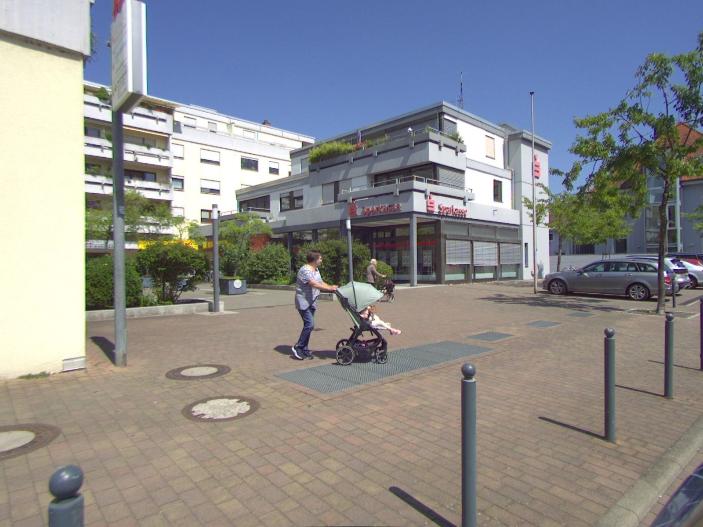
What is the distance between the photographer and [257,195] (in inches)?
1349

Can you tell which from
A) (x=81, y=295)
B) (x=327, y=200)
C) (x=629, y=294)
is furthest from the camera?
(x=327, y=200)

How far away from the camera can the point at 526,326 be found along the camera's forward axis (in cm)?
961

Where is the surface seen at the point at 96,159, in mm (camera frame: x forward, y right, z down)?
(33788, -19683, -7736)

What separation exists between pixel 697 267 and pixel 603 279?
337 inches

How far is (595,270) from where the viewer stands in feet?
53.9

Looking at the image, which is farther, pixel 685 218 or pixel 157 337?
pixel 685 218

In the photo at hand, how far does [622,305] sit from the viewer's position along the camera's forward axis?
536 inches

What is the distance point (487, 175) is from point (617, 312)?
1593 centimetres

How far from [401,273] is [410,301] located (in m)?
11.9

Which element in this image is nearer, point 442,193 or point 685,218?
point 442,193

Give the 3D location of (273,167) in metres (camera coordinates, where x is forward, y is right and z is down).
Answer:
(49.68, -8.84, -10.48)

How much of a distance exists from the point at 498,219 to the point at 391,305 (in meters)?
15.0

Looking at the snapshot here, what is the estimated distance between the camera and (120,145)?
5.75m

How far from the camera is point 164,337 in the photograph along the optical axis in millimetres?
7972

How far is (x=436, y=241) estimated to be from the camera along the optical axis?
2256 centimetres

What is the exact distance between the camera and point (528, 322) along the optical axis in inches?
397

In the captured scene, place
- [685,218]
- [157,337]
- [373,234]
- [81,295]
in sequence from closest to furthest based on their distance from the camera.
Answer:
[81,295], [157,337], [373,234], [685,218]

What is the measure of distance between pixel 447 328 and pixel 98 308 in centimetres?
900

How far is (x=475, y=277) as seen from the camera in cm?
2465

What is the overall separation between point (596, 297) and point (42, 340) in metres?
16.4

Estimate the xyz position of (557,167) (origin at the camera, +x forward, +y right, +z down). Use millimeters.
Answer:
(13431, 6388, -2869)

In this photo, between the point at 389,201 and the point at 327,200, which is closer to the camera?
the point at 389,201
